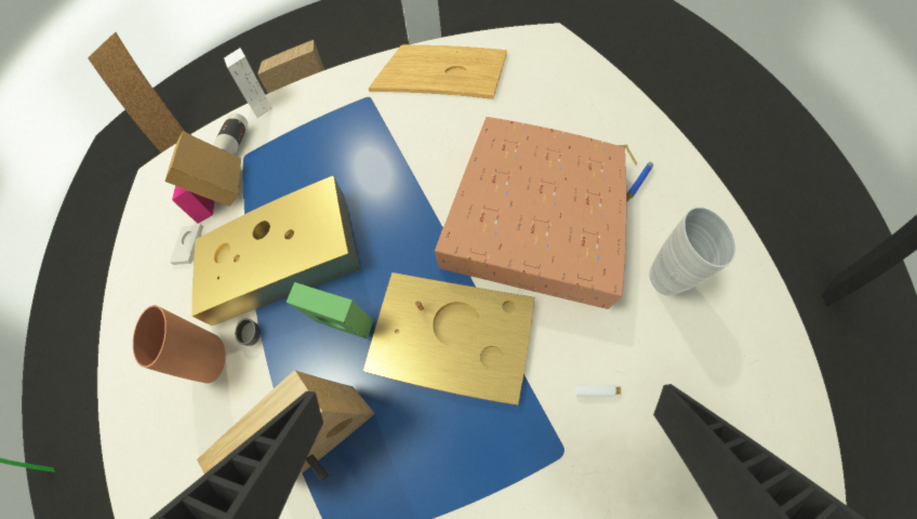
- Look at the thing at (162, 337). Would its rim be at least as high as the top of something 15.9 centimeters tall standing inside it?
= no
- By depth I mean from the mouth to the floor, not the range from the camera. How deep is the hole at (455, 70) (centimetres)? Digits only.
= 0.5
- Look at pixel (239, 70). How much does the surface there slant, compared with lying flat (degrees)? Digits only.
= 90
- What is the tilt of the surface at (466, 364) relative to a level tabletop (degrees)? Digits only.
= 0
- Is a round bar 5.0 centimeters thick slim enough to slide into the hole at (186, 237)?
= no
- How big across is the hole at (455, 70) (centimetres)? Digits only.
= 3.8
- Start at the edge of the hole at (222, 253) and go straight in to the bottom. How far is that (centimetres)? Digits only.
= 0.6
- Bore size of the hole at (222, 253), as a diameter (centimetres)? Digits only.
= 2.8
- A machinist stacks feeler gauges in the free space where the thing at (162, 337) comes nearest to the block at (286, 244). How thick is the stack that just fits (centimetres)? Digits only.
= 0.8
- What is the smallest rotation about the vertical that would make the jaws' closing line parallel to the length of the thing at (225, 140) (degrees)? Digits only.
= 84
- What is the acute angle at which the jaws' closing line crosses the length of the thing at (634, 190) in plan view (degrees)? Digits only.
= 47
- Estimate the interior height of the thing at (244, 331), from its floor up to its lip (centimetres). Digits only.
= 1.0
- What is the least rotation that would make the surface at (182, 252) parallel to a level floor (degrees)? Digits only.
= 0
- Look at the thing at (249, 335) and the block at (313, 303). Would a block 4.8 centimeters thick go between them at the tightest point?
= yes
